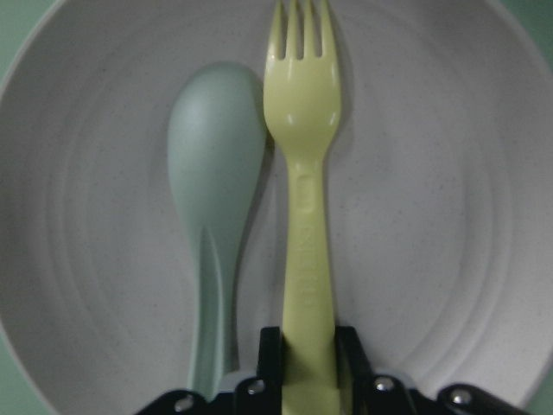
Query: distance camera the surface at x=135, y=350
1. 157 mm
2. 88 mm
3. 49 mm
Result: 1
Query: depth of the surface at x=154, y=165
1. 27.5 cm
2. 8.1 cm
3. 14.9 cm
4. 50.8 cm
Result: 3
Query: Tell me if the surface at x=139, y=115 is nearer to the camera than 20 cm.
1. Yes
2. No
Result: 1
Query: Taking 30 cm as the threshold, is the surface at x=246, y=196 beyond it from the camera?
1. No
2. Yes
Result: 1
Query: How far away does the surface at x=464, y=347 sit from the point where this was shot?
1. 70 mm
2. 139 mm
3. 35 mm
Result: 2
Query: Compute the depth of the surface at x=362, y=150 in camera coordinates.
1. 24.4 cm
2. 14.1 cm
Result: 2
